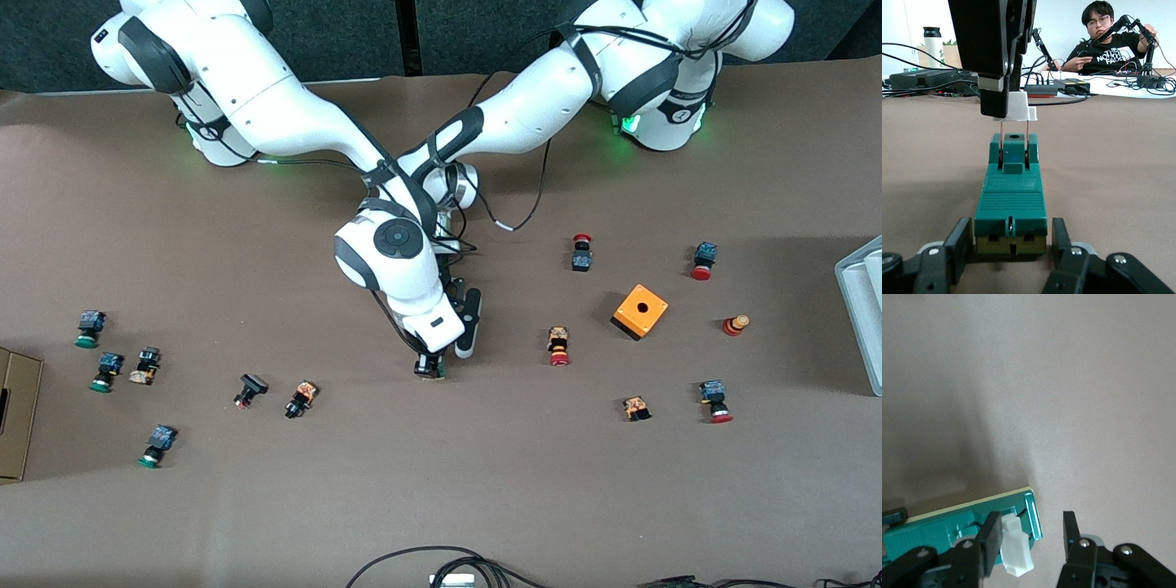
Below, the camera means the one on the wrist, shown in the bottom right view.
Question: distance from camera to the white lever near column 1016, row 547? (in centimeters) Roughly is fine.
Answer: 15 centimeters.

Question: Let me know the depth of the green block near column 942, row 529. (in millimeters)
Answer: 192 millimeters.

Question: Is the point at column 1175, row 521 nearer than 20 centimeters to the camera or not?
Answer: No.

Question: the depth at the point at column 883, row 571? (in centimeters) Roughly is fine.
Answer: 11 centimeters.

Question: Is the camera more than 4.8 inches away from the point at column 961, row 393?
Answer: Yes.

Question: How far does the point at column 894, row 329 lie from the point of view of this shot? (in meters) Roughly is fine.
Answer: 0.22 meters.

